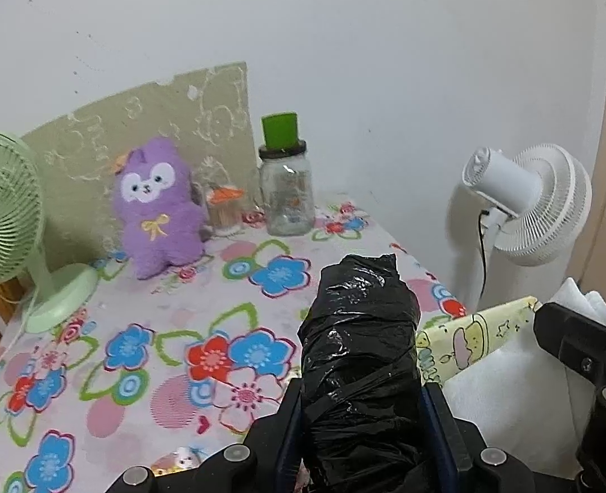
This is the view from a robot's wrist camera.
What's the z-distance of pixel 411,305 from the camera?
Approx. 11.5 centimeters
